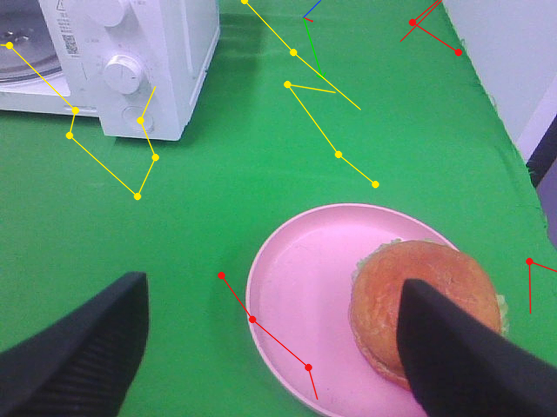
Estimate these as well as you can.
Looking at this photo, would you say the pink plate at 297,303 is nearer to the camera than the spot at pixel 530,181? Yes
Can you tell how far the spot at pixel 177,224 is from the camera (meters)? 0.452 meters
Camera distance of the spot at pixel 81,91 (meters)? 0.487 meters
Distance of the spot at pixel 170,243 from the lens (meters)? 0.435 meters
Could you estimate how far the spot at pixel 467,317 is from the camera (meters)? 0.102 meters
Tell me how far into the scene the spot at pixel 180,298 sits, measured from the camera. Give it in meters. 0.392 meters
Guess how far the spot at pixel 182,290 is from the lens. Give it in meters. 0.398 meters
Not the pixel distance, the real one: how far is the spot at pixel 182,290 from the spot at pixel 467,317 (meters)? 0.329 meters
